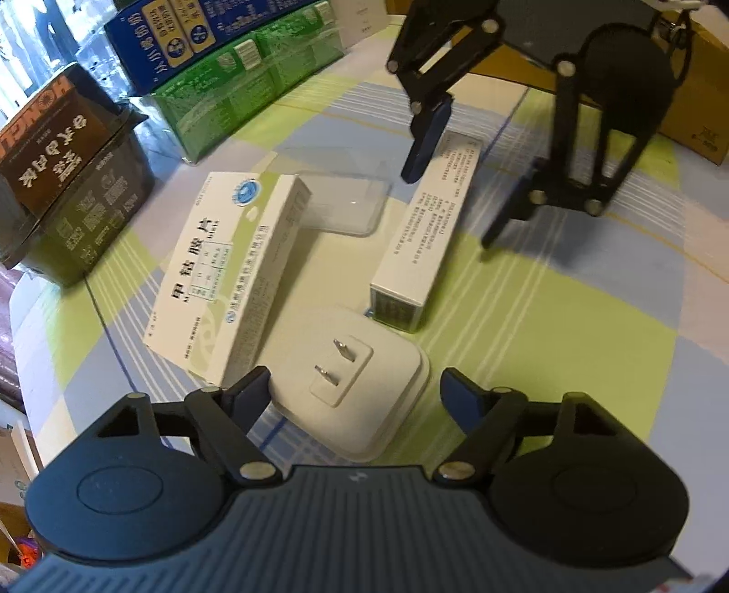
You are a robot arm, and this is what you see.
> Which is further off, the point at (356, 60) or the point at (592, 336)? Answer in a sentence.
Depth comparison of the point at (356, 60) and the point at (592, 336): the farther is the point at (356, 60).
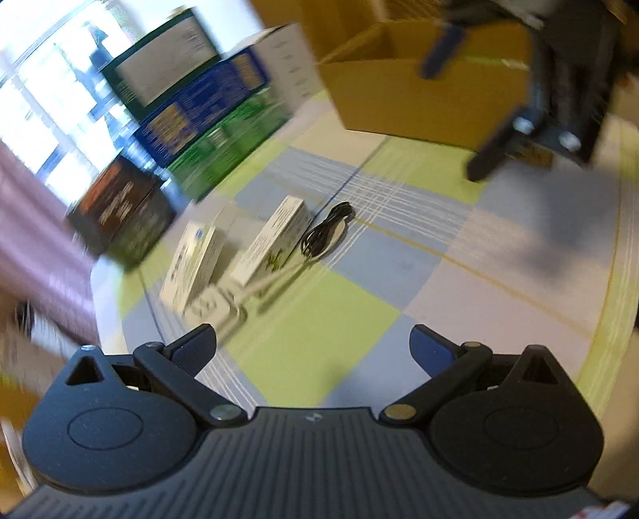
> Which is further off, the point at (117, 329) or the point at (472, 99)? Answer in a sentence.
Depth comparison of the point at (117, 329) and the point at (472, 99): the farther is the point at (117, 329).
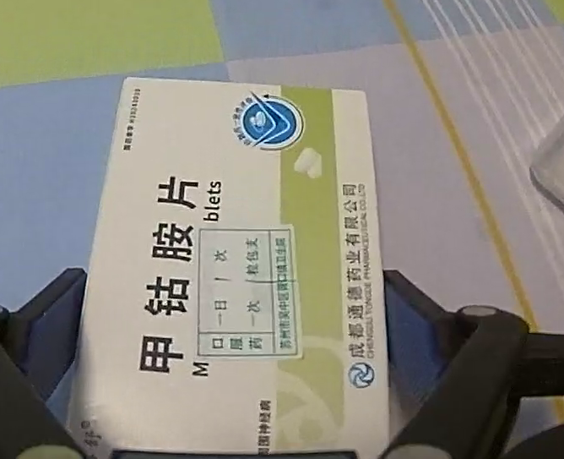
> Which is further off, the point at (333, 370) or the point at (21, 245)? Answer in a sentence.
Depth comparison of the point at (333, 370) and the point at (21, 245): the farther is the point at (21, 245).
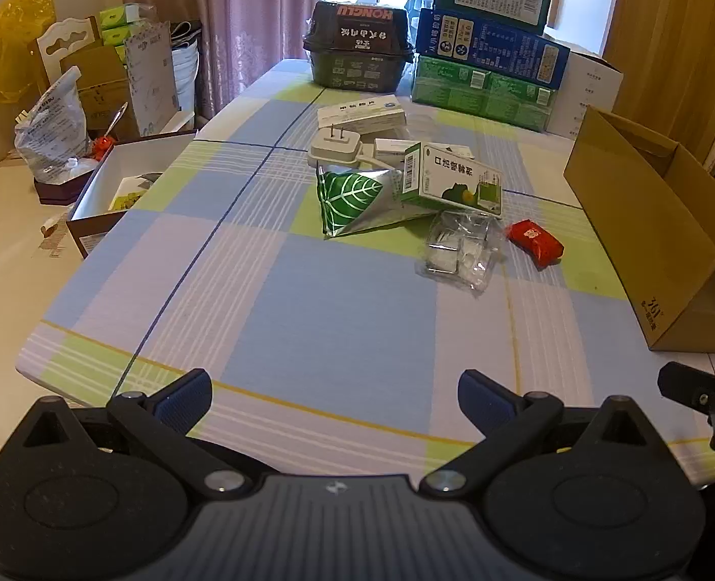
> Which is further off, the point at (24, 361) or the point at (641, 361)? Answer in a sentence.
Depth comparison of the point at (24, 361) and the point at (641, 361): the farther is the point at (641, 361).
